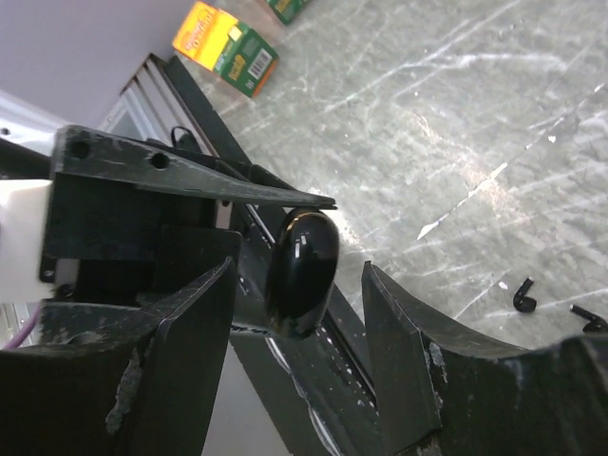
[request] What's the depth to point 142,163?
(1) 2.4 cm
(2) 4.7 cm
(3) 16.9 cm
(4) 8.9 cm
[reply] 3
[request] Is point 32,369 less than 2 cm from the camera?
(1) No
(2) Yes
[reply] 1
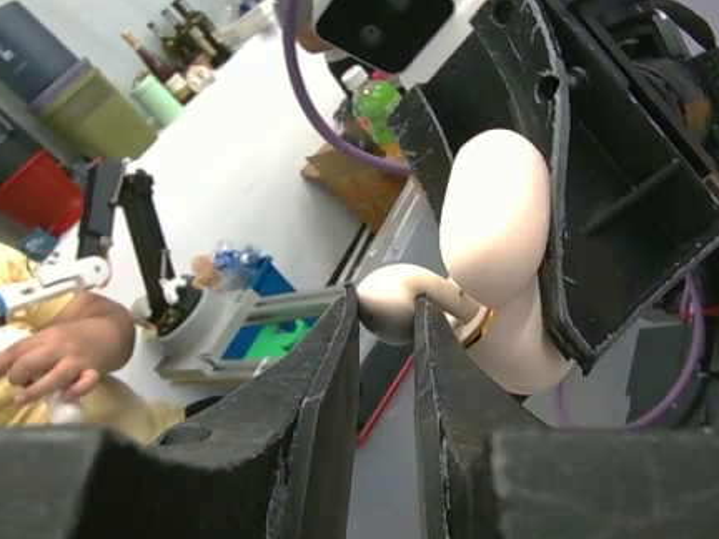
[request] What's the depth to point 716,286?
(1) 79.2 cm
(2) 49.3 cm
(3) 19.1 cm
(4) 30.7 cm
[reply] 2
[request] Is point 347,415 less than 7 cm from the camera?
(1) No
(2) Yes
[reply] 1
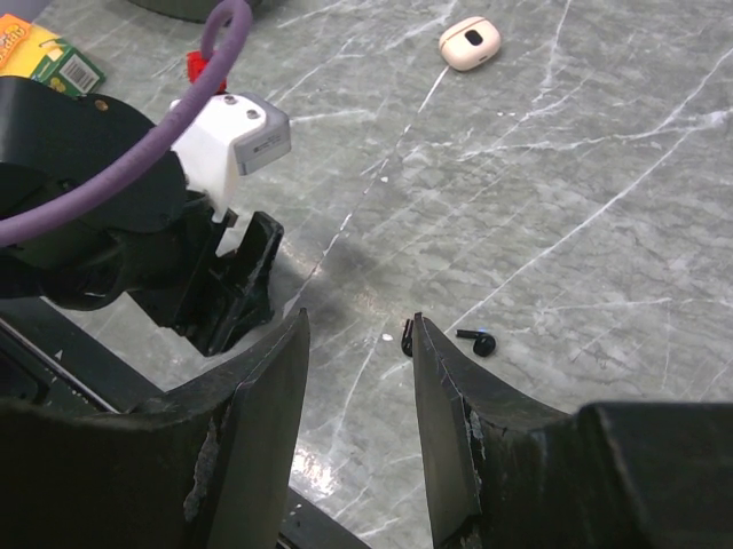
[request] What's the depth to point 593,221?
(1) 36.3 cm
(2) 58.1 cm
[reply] 1
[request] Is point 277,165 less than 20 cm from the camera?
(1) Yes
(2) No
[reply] 2
